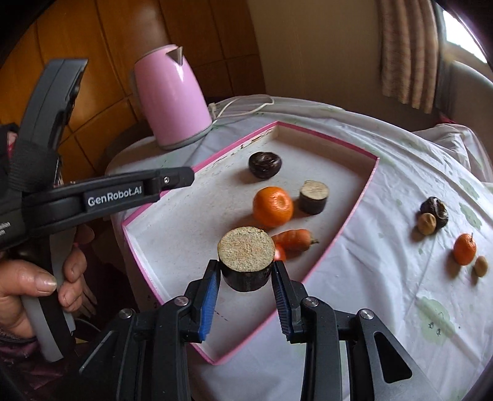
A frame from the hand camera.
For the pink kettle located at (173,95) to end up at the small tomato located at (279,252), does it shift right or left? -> right
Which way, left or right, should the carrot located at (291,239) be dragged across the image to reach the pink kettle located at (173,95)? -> left
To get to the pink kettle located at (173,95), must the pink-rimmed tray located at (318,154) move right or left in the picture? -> left
